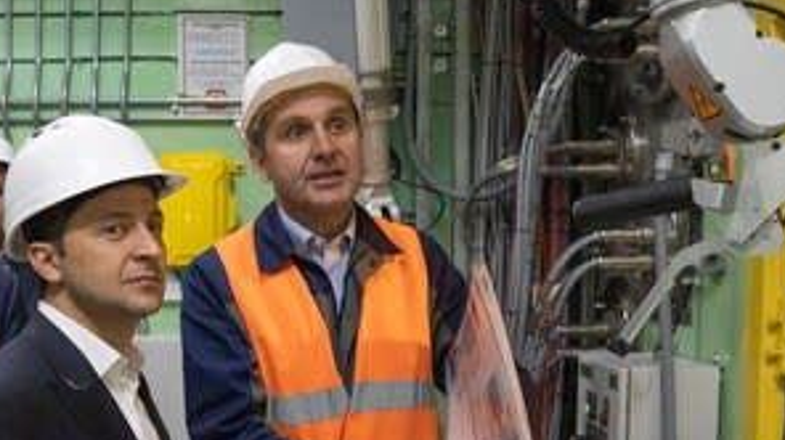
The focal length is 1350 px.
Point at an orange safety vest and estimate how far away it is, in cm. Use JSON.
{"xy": [322, 393], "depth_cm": 223.8}
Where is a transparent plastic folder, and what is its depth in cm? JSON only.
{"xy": [486, 393], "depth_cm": 197.0}
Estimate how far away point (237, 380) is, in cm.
221.3
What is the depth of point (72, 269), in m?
1.863
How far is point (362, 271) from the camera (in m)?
2.304
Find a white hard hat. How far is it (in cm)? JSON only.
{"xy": [75, 168], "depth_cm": 183.8}
